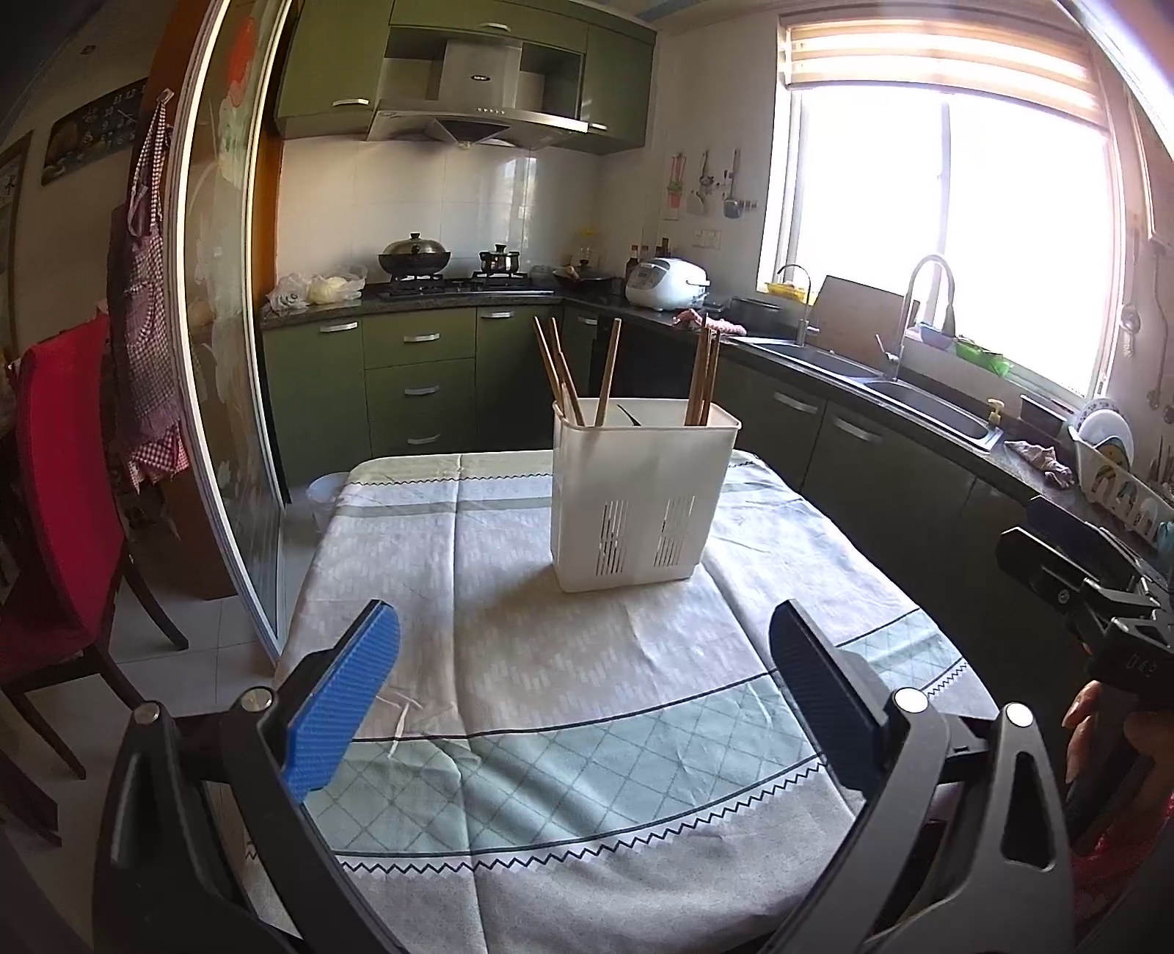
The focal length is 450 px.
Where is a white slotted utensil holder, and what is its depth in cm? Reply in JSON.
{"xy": [642, 500], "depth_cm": 34.9}
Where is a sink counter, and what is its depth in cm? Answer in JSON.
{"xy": [916, 396], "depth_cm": 103.1}
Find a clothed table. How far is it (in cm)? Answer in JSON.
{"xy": [513, 660], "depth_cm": 31.5}
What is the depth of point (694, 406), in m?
0.379
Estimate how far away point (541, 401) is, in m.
2.046
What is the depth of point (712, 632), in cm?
35.4
